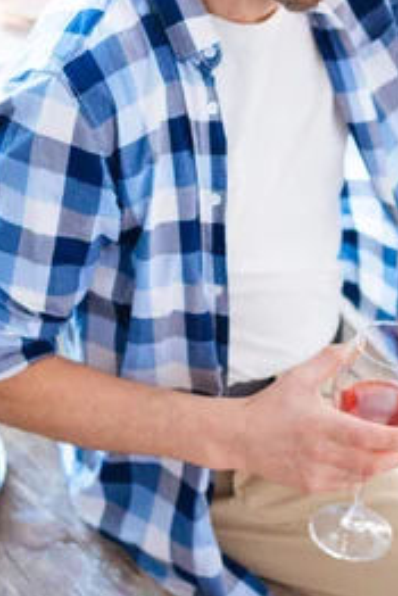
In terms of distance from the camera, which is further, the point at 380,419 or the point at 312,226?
the point at 312,226

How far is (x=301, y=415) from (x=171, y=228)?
256mm

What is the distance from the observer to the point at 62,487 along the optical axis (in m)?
2.10

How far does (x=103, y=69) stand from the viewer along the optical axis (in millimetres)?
1729

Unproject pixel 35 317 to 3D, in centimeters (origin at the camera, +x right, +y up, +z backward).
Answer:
(-17, -2, -176)

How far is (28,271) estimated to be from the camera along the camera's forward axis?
5.69ft

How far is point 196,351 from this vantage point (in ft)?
6.19

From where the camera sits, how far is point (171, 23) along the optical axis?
1773 millimetres

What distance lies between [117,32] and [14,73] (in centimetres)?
11

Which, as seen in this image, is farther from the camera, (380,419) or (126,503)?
(126,503)

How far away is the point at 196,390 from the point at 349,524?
0.24 meters

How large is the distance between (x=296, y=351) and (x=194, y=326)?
0.58ft

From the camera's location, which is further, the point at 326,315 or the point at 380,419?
the point at 326,315

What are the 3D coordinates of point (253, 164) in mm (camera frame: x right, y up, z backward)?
(62, 151, -1904)

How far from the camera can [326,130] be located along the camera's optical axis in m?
1.96

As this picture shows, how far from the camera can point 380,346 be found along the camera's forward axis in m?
1.67

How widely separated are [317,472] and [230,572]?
313 mm

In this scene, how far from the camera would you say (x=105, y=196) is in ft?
5.71

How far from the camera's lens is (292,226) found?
6.43ft

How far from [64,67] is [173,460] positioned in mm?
481

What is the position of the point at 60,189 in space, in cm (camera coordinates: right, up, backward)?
(-14, 11, -172)
